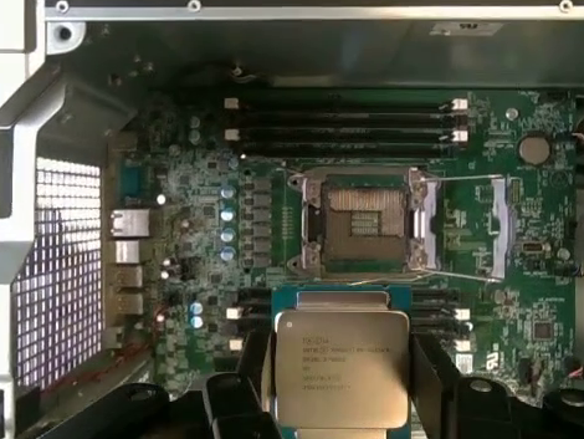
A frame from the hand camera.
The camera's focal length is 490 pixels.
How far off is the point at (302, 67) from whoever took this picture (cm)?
28.5 cm

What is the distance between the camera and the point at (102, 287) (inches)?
11.9 in

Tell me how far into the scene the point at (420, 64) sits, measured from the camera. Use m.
0.279 m

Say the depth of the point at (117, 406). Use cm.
9.4 cm

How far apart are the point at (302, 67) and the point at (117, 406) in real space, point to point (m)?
0.232 m

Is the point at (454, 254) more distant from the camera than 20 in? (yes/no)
no

